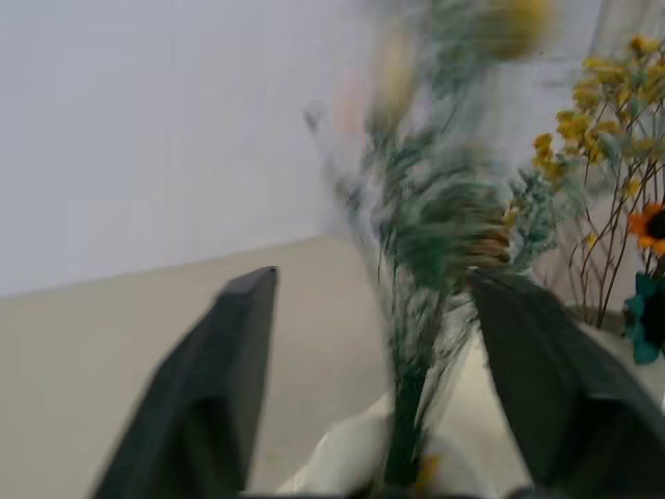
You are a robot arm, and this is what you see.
**How far is the point at (6, 244) from the point at (4, 152)? In metres, please. Roughly is fine. Answer in a sentence.**
The point at (6, 244) and the point at (4, 152) sit about 0.09 m from each other.

**How much distance separates the camera from the point at (135, 164)? In metres, please. Roughly is fine. Answer in a sentence.**
The point at (135, 164) appears at a camera distance of 0.47 m.

**Is the point at (6, 244) located more distant from the camera compared to the point at (173, 150)? Answer yes or no.**
No.

**how far away is the point at (236, 319) from the camera in this shot
In metres, please. Roughly is fine. Answer in a sentence.**
In this image, the depth of the point at (236, 319) is roughly 0.07 m.

**Along the viewing direction, how far away is the point at (549, 343)? In metres, please. Roughly is fine. Answer in a sentence.**
As far as I can tell, the point at (549, 343) is 0.07 m from the camera.

**Say the depth of the point at (153, 203). In metres, please. Roughly is fine. Answer in a sentence.**
The range from the camera to the point at (153, 203) is 0.50 m.

**What's the z-distance of the point at (4, 152) from the camera? In metres, please. Roughly is fine. Answer in a sentence.**
The z-distance from the camera to the point at (4, 152) is 0.37 m.

